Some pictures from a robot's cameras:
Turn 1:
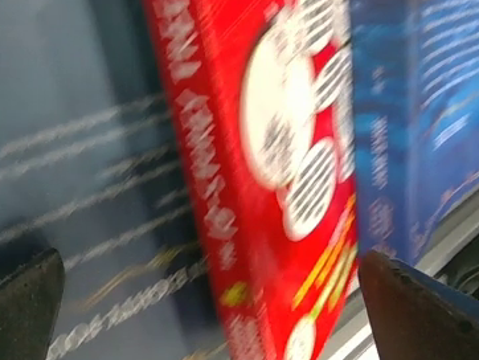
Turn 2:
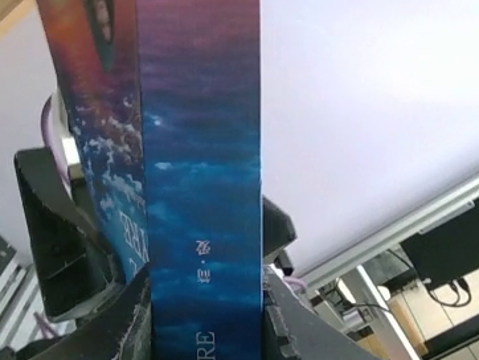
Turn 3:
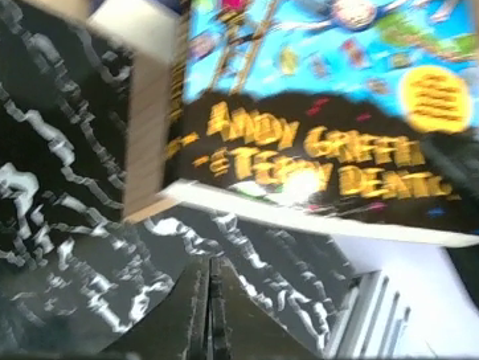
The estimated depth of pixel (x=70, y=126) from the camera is 43.2 cm.
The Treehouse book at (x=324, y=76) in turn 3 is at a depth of 20.3 cm.
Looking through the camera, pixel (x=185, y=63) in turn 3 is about 18.1 cm away.
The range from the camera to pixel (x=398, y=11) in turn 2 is 73.9 cm.
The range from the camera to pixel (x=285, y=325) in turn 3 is 9.1 cm.
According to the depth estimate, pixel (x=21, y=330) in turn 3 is 35.2 cm from the camera.
